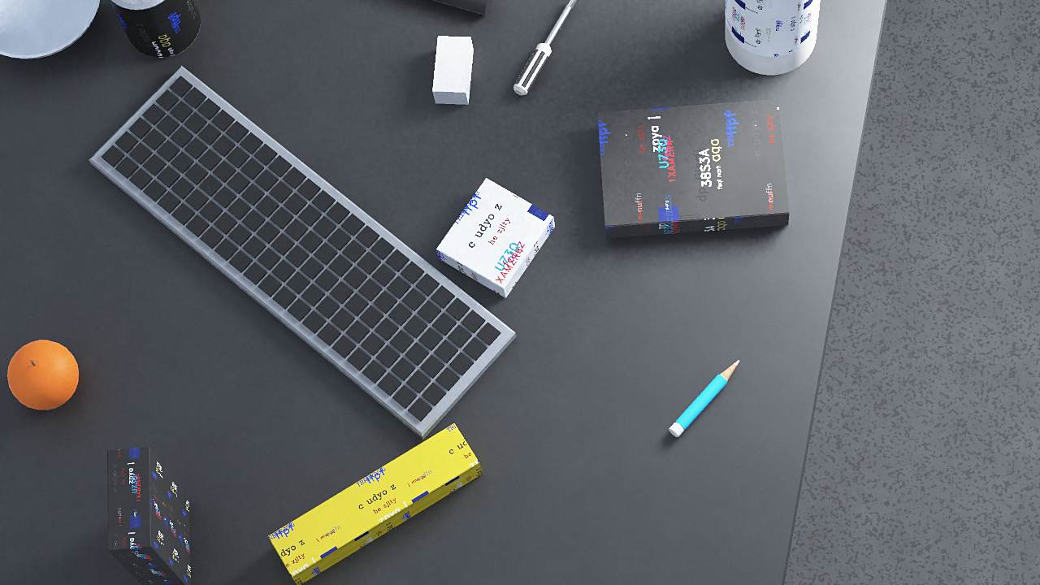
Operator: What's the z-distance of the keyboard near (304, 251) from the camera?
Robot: Estimated at 2.17 m.
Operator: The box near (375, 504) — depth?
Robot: About 2.05 m from the camera.
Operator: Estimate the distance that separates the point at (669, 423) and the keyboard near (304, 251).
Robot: Around 0.38 m.
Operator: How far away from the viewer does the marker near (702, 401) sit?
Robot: Looks like 2.09 m.
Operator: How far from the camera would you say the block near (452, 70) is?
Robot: Its depth is about 2.21 m.
